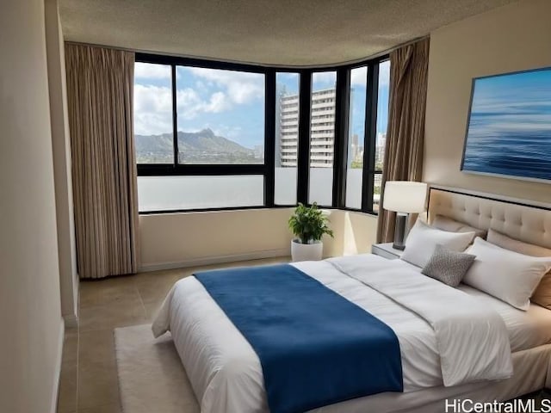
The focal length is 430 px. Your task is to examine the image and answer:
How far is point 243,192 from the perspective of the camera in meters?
5.69

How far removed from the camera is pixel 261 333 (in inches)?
92.3

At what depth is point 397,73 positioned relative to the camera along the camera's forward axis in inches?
177

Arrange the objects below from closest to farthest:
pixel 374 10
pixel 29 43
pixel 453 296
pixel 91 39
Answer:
pixel 29 43 → pixel 453 296 → pixel 374 10 → pixel 91 39

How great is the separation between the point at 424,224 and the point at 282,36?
2.21 m

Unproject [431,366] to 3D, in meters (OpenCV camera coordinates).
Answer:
(0.87, 0.88, 2.39)

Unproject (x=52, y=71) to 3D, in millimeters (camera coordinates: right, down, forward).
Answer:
(-1686, -1020, 3266)

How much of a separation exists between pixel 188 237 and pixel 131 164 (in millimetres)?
1119

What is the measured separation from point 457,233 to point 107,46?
393cm

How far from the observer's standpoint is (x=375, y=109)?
5074mm

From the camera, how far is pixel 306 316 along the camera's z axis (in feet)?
8.40

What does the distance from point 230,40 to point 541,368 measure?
3.77m

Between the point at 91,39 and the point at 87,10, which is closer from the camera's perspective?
the point at 87,10

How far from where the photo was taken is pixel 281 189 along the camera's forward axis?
5859mm

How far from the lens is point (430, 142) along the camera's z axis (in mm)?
4148

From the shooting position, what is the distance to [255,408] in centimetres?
210

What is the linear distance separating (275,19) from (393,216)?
2.26 m

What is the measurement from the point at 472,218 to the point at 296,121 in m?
2.81

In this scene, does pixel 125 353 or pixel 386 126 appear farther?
pixel 386 126

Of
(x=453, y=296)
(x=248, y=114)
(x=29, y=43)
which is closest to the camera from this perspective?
(x=29, y=43)

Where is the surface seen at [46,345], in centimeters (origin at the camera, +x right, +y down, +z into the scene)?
(-122, 74, 230)

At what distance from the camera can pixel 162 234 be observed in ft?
17.0

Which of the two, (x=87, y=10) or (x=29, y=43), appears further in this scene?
(x=87, y=10)
